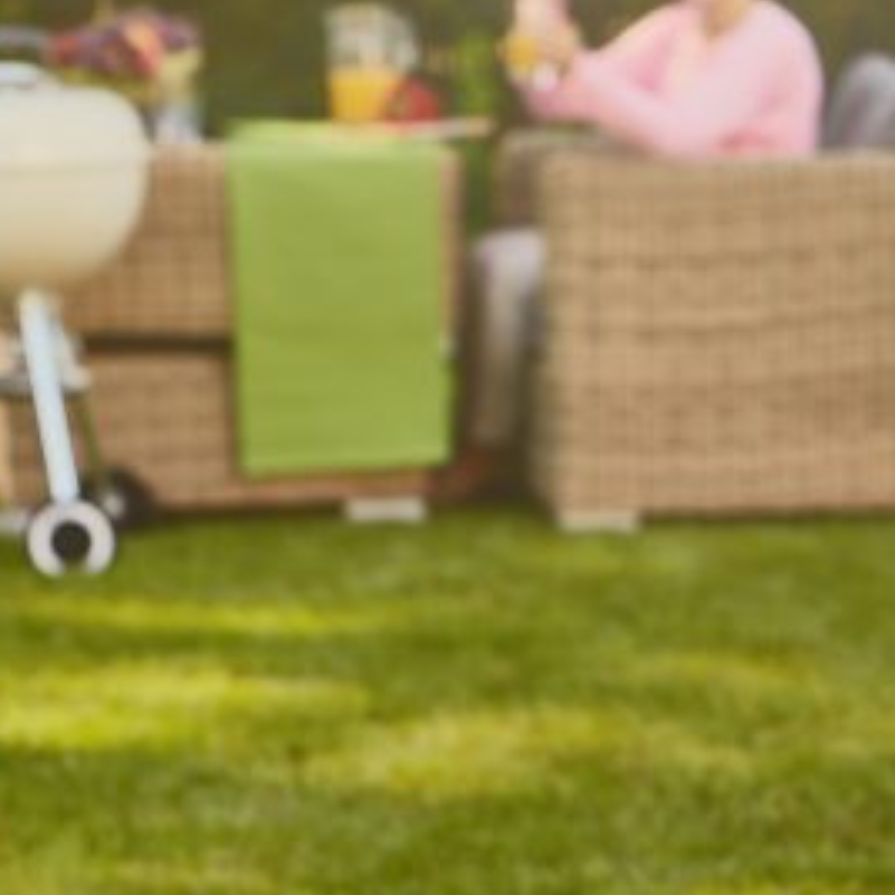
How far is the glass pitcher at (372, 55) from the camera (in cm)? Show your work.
Endpoints: (371, 2), (371, 122)
True span: about 21.7 cm
Span in pixels = 122 - 2 = 120 px
Focal length: about 4820 px
Distance = focal length * true span / span in pixels = 4820 * 21.7 / 120 = 871.6 cm
